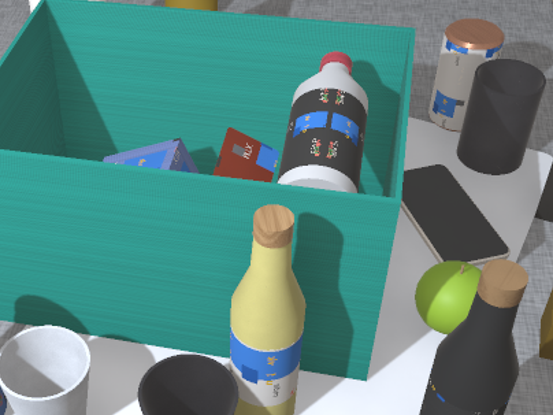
Prompt: Which is the far one, the mug at (x=500, y=115) or the spot at (x=278, y=312)?
Response: the mug at (x=500, y=115)

Prompt: Roughly how far is the mug at (x=500, y=115) from the spot at (x=80, y=147) in the actual scene (inches)?
Response: 19 inches

Prompt: The spot at (x=54, y=280) or the spot at (x=75, y=147), which one's closer?
Response: the spot at (x=54, y=280)

Prompt: Compute the depth difference, the spot at (x=487, y=243) minus the spot at (x=305, y=349). [inches]
Response: 6 inches

